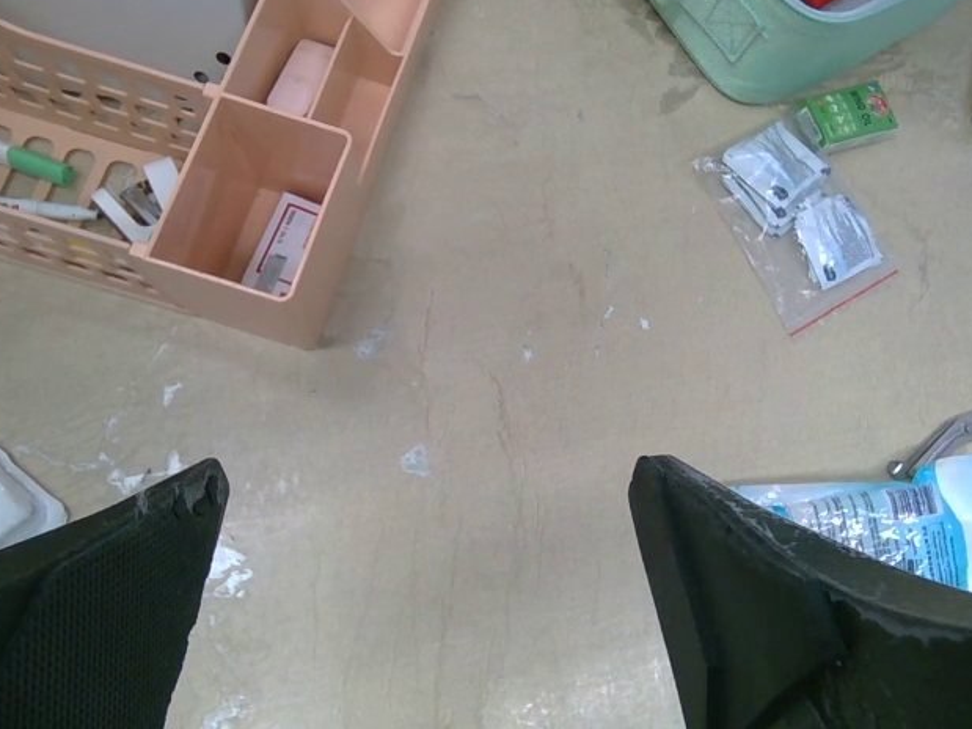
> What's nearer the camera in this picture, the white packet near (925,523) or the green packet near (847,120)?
Going with the white packet.
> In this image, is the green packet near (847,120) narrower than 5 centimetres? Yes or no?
Yes
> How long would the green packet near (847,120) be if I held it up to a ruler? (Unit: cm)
About 5.7 centimetres, I think.
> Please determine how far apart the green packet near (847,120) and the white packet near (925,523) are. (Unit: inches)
Around 9.5 inches.
